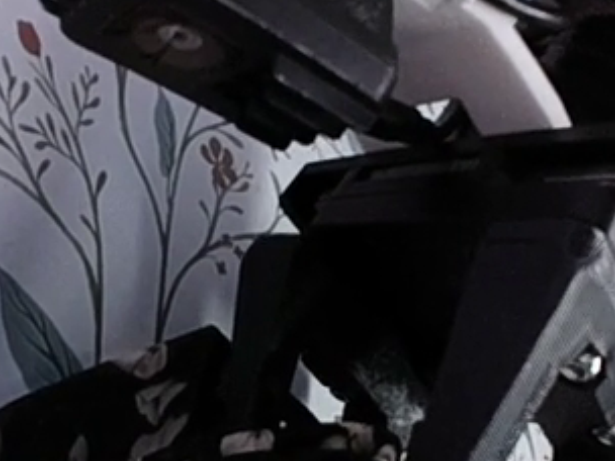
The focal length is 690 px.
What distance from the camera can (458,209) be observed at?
4.90 inches

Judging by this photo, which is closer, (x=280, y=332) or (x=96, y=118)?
(x=280, y=332)

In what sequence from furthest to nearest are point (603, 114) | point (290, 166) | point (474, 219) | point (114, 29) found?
point (290, 166) > point (603, 114) > point (474, 219) > point (114, 29)

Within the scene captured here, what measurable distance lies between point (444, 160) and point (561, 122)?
26mm

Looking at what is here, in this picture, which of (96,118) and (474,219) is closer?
(474,219)

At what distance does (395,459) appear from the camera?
0.355ft

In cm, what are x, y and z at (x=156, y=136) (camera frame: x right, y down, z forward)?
(-3.9, -2.5, 17.9)

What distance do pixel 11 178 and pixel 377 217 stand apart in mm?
75

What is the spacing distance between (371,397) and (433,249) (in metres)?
0.043

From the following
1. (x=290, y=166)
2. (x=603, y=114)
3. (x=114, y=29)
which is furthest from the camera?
(x=290, y=166)

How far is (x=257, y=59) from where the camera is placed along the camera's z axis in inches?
3.98

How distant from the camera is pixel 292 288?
0.472ft

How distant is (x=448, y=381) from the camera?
10.5 centimetres

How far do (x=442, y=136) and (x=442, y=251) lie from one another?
0.087ft

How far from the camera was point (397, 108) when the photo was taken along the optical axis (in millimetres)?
134

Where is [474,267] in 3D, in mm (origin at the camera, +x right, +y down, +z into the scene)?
(27, 6, 111)

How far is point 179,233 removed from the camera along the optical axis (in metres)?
0.171

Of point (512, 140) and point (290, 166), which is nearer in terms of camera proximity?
point (512, 140)

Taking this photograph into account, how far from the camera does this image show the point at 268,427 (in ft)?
0.440

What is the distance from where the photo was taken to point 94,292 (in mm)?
140

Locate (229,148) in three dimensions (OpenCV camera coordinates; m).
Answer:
(-0.023, -0.025, 0.205)

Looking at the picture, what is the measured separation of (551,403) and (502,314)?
26mm

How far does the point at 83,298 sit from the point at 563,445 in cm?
10.2
